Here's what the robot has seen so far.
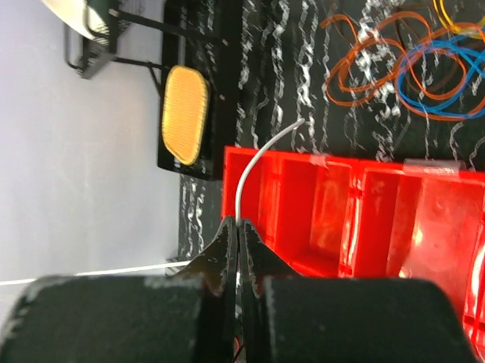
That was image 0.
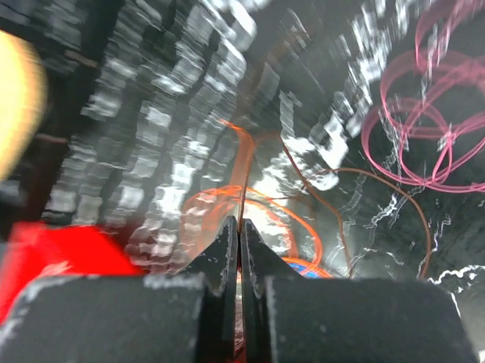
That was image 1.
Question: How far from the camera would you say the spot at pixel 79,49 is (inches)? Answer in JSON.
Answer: {"value_in": 16.6}

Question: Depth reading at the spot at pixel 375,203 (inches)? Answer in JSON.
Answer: {"value_in": 10.3}

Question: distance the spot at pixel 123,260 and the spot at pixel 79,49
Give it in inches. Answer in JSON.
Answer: {"value_in": 11.6}

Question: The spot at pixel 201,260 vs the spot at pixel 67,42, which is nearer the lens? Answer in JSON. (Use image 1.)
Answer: {"value": "spot at pixel 201,260"}

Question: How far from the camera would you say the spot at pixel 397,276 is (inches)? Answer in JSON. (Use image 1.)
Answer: {"value_in": 9.9}

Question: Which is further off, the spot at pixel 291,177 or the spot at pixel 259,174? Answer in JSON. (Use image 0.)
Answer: {"value": "spot at pixel 259,174"}

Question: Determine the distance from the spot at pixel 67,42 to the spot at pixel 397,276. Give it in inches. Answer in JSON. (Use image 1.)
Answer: {"value_in": 19.7}

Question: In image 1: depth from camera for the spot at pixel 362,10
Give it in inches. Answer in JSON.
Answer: {"value_in": 10.5}

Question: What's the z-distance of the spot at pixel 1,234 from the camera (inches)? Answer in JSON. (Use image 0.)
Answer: {"value_in": 25.1}

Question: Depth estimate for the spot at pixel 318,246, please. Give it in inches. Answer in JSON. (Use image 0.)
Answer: {"value_in": 18.1}

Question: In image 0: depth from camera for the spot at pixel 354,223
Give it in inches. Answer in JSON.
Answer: {"value_in": 13.0}

